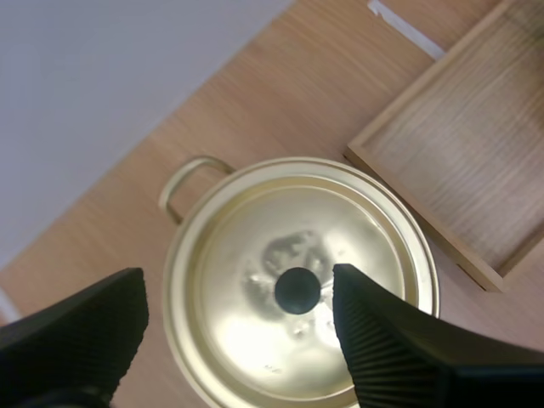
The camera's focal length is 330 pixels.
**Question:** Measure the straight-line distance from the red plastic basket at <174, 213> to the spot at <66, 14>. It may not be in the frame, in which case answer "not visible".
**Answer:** not visible

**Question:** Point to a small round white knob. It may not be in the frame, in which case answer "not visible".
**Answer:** not visible

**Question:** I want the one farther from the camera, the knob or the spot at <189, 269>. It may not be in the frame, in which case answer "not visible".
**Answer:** The spot at <189, 269>

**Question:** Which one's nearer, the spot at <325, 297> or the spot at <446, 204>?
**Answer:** The spot at <325, 297>

